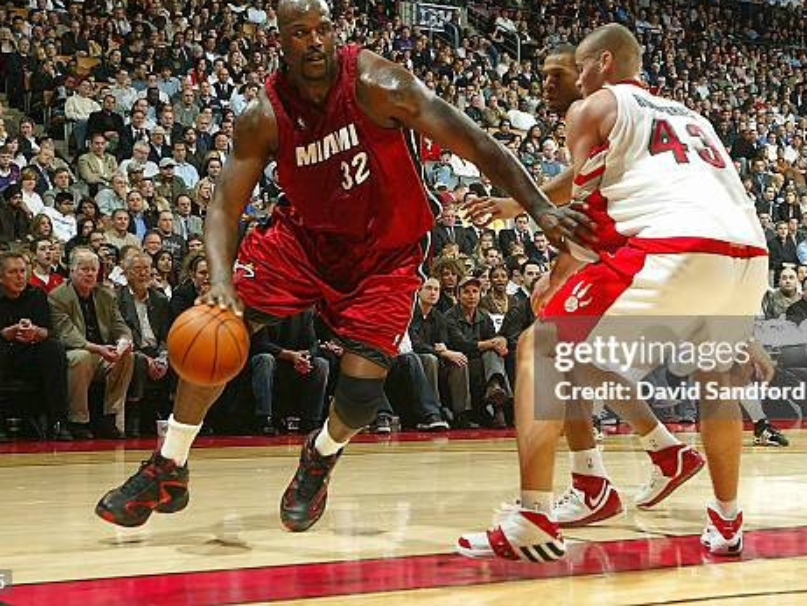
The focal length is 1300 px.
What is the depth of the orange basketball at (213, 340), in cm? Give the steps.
Opposite edges: (166, 343), (249, 343)
True span ≈ 23.3 cm
Span in pixels = 249 - 166 = 83 px
Distance from the camera = focal length · true span / span in pixels = 1300 · 23.3 / 83 = 364.9 cm
